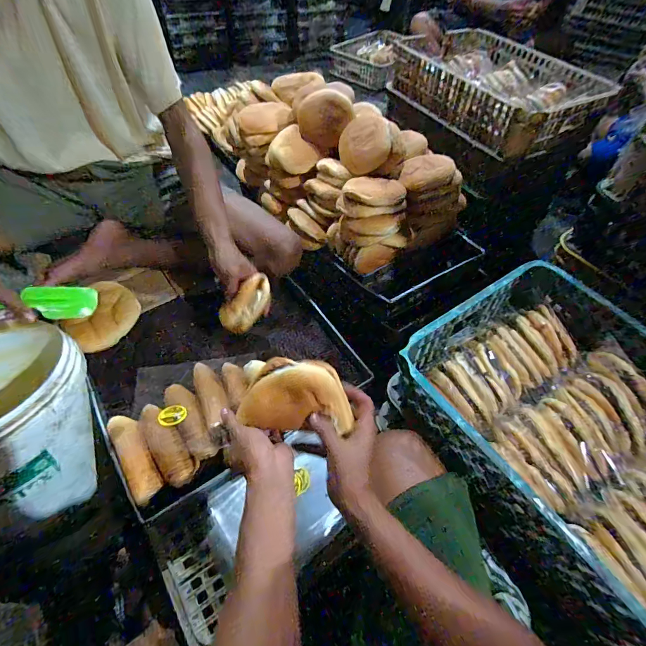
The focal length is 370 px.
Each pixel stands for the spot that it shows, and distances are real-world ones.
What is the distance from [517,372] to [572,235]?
37.9cm

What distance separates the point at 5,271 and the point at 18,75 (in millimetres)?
389

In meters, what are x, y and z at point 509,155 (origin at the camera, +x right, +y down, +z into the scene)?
(0.523, -0.471, 1.034)

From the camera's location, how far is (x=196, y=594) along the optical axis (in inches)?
21.73

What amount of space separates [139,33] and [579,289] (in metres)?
0.930

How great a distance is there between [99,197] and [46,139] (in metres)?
0.144

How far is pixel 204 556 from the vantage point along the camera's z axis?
58.8 centimetres

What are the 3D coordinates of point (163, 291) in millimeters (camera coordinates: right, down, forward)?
(-362, -73, 833)

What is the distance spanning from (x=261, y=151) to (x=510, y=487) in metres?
1.010

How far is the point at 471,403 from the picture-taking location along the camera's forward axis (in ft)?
2.143

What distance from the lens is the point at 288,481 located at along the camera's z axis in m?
0.418

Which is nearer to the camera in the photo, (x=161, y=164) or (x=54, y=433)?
(x=54, y=433)

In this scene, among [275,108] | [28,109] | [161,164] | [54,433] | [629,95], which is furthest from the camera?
[629,95]

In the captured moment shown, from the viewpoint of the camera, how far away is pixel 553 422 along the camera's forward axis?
2.085 feet

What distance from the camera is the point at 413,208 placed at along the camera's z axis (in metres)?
0.902

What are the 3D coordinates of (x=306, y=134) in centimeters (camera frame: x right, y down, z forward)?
(-4.5, -52.1, 101.4)

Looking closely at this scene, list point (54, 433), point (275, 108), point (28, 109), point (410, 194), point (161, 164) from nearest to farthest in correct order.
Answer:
point (54, 433), point (28, 109), point (161, 164), point (410, 194), point (275, 108)

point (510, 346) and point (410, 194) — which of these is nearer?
point (510, 346)

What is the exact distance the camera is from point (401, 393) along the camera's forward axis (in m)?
0.700

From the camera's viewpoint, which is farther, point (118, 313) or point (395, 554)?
point (118, 313)

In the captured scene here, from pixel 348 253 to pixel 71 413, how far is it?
0.662 metres

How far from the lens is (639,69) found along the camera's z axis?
4.656ft

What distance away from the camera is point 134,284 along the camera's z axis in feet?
2.808
